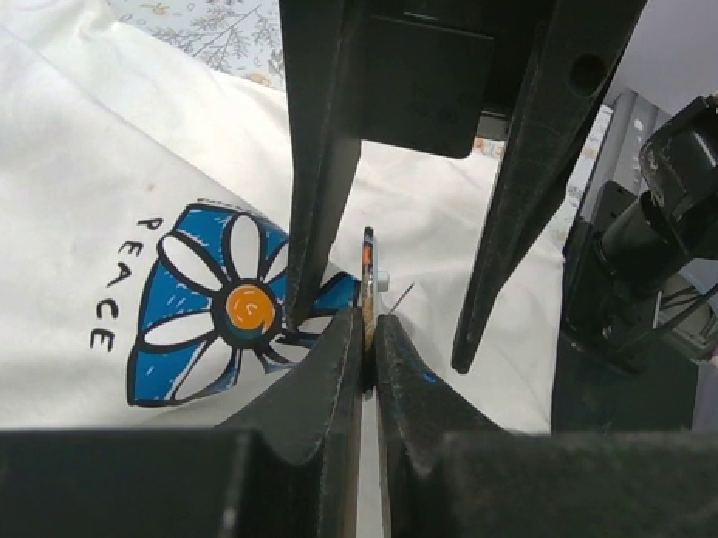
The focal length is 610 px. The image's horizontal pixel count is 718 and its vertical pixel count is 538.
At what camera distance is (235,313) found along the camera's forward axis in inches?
7.20

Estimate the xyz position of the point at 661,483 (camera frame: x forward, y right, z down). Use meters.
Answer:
(0.032, 0.016, 0.011)

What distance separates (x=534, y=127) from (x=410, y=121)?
0.042 metres

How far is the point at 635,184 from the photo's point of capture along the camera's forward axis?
1.902 ft

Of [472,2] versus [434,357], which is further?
[434,357]

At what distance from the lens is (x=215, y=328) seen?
0.599ft

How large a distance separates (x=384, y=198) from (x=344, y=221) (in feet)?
0.130

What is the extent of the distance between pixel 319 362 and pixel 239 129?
348mm

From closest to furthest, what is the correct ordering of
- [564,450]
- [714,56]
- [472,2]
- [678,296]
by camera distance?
[564,450] → [472,2] → [678,296] → [714,56]

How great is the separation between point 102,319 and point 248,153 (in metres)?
0.244

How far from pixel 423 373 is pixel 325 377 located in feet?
0.054

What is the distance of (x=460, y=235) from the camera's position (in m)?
0.432

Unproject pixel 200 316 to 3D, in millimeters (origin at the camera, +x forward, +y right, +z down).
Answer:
(185, -48, 14)

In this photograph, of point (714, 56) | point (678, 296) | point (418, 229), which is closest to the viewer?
point (418, 229)

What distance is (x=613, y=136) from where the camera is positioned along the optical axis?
2.024 ft

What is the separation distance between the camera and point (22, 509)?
32 mm

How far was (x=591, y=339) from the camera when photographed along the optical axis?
426 millimetres

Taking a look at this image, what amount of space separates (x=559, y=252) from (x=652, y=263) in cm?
6.7

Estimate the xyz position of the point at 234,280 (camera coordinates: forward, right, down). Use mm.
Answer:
(186, -38, 3)

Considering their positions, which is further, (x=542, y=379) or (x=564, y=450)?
(x=542, y=379)

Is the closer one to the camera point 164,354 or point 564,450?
point 564,450

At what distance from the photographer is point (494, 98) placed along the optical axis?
161mm

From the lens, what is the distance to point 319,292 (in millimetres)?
174
